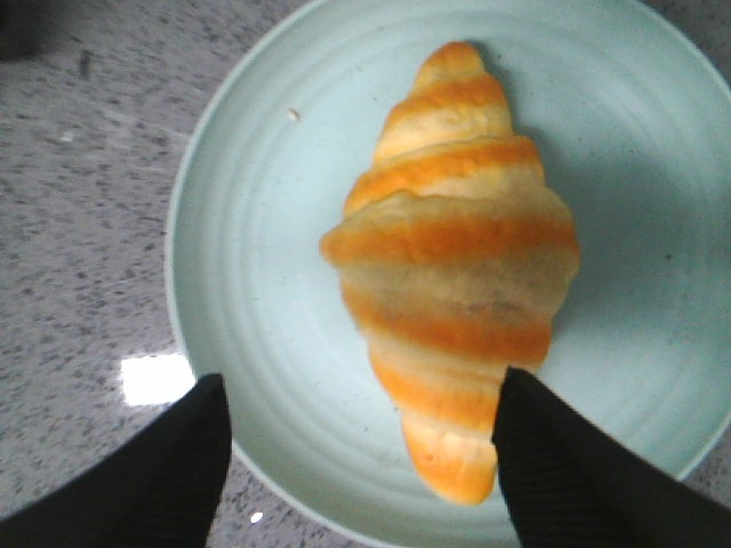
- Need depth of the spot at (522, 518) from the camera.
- That's 10.2 cm.
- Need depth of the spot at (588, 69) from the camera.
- That's 19.4 cm.
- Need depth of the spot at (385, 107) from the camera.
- That's 21.0 cm.
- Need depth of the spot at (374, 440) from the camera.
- That's 21.7 cm.
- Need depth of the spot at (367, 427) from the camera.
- That's 21.8 cm.
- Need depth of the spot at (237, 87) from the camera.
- That's 19.6 cm.
